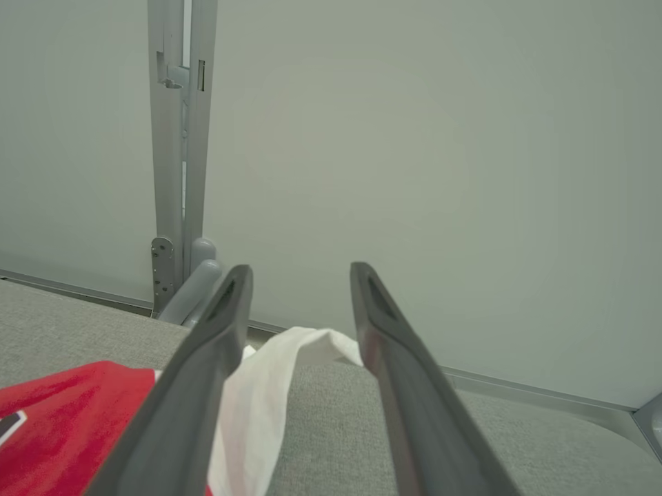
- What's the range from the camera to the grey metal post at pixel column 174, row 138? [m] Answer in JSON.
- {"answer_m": 0.439}
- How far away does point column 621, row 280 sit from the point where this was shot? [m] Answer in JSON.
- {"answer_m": 0.562}
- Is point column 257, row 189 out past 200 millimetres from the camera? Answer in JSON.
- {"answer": true}
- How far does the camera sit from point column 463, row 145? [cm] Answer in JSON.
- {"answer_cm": 45.6}
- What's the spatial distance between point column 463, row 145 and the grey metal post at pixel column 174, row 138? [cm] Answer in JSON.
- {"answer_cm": 38.0}
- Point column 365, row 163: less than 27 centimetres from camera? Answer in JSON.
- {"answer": false}
